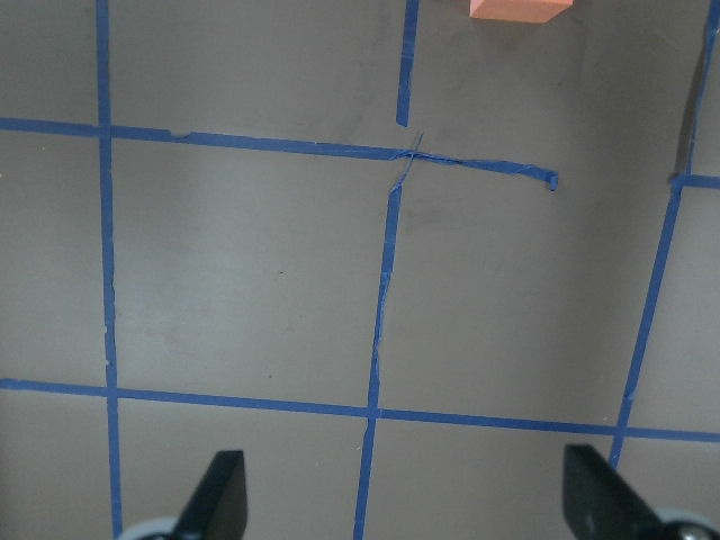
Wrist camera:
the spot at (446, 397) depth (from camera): 19.2 inches
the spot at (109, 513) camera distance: 20.6 inches
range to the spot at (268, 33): 16.2 inches
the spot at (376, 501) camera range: 20.4 inches
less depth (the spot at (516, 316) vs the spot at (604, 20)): The spot at (604, 20)
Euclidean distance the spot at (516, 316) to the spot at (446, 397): 4.0 inches
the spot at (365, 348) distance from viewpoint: 18.8 inches
